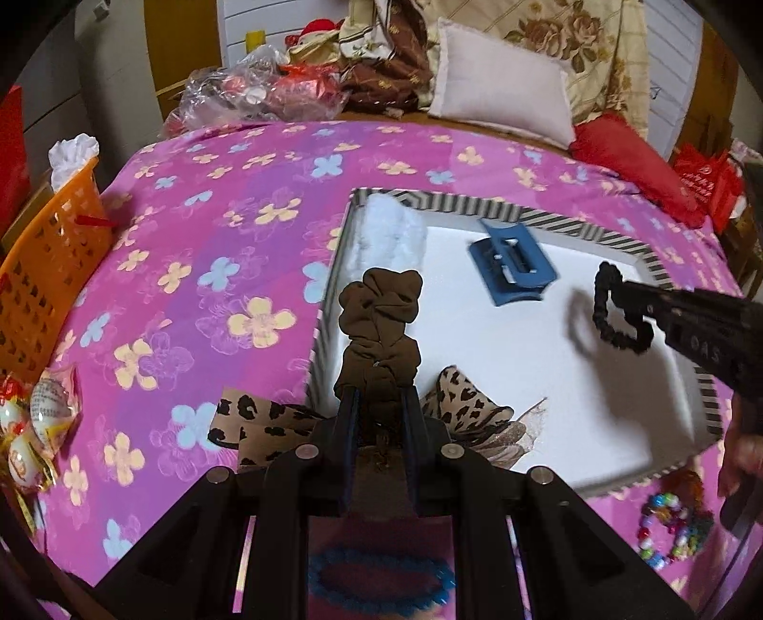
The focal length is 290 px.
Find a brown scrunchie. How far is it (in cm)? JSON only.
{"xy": [380, 362], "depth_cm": 13.1}
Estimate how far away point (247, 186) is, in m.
0.30
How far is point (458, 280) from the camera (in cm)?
21.6
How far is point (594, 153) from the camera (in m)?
0.48
